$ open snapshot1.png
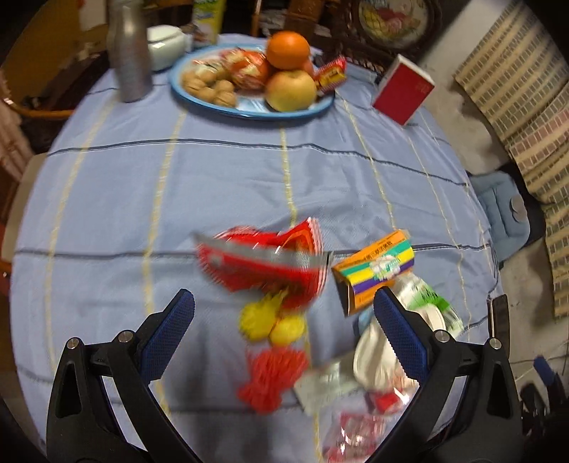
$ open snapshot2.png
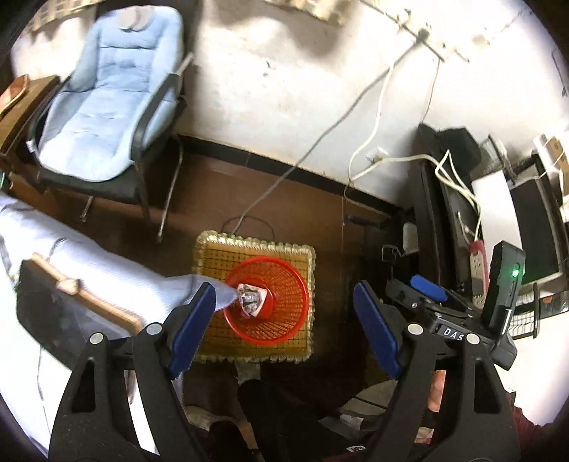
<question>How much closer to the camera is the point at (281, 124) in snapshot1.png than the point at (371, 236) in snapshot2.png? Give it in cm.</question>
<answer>88.4</answer>
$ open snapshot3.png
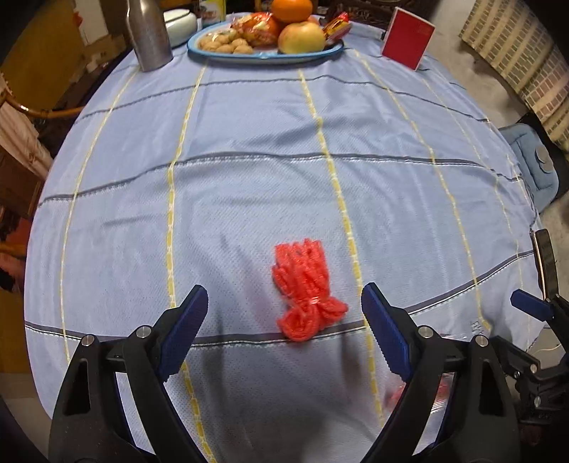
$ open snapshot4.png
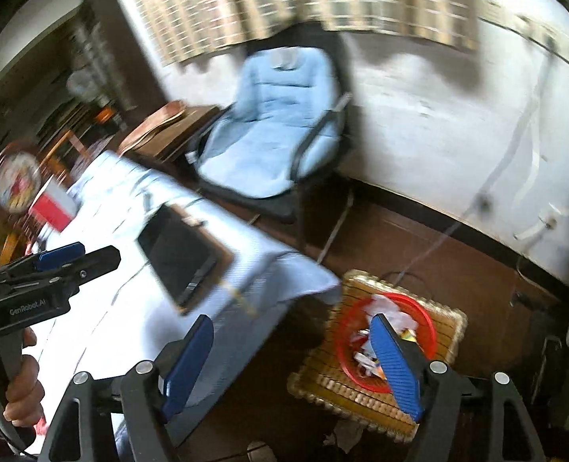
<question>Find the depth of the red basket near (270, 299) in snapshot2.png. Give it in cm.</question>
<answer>63.2</answer>
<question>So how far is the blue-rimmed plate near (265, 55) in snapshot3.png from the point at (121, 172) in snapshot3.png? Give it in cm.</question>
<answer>26.6</answer>
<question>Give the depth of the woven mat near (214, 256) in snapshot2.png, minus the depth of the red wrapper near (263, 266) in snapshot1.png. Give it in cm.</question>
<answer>52.7</answer>
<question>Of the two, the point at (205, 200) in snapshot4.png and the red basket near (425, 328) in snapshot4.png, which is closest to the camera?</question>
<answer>point at (205, 200) in snapshot4.png</answer>
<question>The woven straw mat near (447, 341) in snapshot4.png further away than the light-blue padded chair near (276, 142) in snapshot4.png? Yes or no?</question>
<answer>No</answer>
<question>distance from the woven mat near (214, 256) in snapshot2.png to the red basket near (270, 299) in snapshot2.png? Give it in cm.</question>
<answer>22.4</answer>
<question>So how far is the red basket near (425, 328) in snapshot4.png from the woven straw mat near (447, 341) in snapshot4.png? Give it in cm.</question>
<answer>22.7</answer>
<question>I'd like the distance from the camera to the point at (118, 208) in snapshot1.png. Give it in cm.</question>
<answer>20.3</answer>
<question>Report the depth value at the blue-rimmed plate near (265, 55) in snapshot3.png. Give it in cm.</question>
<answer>26.2</answer>
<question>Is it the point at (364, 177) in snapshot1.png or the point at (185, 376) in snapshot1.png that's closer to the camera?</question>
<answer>point at (185, 376) in snapshot1.png</answer>
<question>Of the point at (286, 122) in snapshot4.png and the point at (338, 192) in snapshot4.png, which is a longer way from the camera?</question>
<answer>point at (338, 192) in snapshot4.png</answer>
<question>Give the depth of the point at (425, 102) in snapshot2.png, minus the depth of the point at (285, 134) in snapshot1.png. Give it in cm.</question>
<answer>29.6</answer>
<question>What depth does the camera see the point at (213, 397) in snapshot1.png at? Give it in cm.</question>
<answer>15.6</answer>
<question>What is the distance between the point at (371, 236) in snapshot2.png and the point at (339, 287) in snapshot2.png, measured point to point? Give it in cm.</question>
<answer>35.5</answer>
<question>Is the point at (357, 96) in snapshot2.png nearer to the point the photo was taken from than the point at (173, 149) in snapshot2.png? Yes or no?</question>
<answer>Yes</answer>
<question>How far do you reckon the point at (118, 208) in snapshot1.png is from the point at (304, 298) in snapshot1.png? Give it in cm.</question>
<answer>22.8</answer>
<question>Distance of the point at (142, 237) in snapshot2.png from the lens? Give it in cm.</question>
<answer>84.8</answer>
